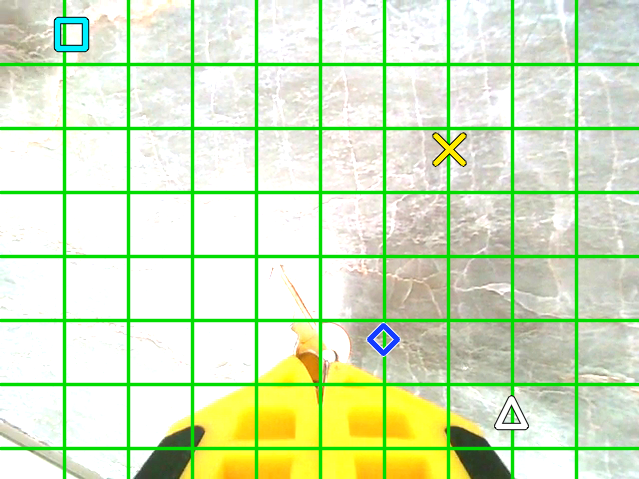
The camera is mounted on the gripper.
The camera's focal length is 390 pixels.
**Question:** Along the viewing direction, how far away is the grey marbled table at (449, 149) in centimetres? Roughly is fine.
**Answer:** 10 centimetres, roughly.

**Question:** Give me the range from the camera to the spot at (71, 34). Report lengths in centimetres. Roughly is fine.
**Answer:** Maybe 12 centimetres.

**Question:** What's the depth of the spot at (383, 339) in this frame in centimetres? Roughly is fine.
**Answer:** 11 centimetres from the camera.

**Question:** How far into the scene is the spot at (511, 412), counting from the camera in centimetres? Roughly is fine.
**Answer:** 10 centimetres from the camera.

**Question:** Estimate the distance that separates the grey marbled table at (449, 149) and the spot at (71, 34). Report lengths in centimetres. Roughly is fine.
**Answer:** That's roughly 12 centimetres.

